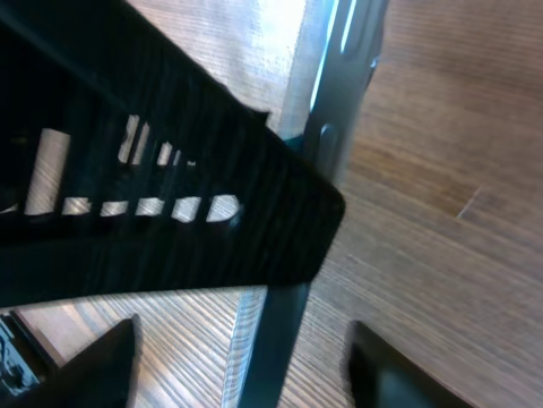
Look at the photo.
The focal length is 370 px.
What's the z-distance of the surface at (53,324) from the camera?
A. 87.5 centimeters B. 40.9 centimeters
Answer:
B.
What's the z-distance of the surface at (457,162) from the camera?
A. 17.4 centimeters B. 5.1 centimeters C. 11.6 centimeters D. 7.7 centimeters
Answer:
A.
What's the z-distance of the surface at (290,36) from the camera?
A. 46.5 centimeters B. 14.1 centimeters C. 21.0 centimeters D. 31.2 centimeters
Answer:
C.
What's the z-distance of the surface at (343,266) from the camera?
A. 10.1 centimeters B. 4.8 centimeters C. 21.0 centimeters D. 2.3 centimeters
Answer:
C.
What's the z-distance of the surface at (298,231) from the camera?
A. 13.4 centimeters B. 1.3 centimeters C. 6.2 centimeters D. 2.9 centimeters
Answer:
C.
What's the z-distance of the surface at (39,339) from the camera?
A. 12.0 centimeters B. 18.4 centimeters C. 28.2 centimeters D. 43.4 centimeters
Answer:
D.
